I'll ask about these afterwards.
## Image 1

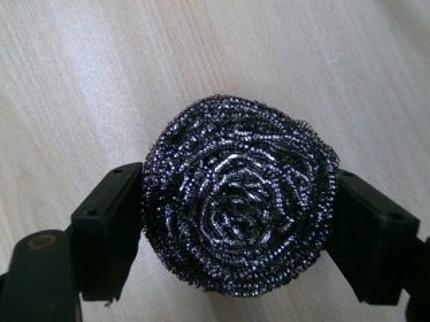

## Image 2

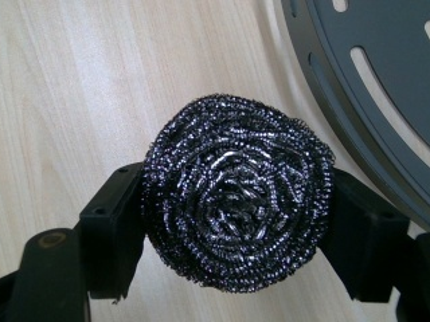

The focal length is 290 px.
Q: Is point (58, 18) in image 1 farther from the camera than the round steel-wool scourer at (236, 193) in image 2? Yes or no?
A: Yes.
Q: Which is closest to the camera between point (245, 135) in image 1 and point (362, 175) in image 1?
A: Point (245, 135) in image 1.
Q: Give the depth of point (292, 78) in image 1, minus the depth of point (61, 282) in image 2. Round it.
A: 6cm.
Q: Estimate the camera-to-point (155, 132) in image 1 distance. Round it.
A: 11cm.
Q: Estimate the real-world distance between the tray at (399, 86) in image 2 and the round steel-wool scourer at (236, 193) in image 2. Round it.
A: 15cm.
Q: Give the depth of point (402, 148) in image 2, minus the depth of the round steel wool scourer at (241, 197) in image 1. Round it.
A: 10cm.
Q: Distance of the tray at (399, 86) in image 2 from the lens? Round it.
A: 17cm.
